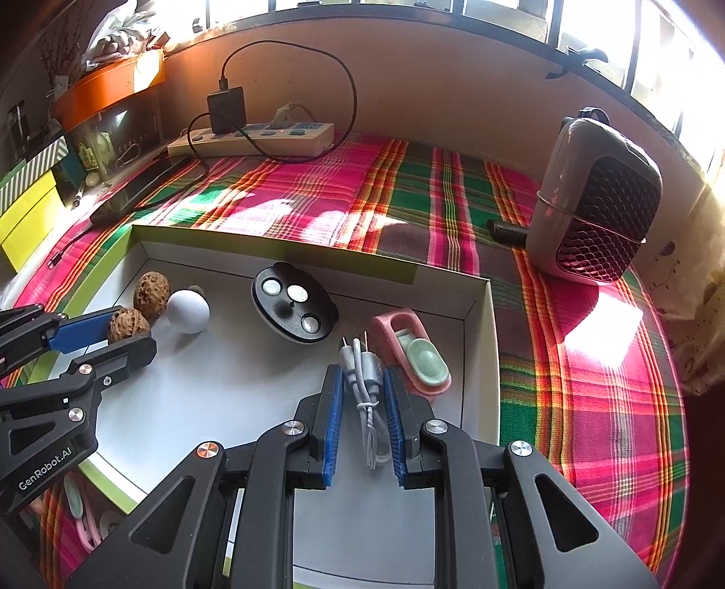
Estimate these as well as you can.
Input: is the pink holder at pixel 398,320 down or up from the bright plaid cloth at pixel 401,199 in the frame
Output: down
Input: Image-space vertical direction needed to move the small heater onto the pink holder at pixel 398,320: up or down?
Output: down
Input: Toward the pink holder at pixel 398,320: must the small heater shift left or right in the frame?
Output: left
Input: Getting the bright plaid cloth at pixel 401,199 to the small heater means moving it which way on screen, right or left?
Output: right
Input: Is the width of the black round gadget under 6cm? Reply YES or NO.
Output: YES
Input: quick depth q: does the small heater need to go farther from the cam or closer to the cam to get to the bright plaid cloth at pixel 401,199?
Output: farther
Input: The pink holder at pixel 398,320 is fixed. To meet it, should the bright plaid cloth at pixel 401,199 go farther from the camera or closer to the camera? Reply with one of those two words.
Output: closer
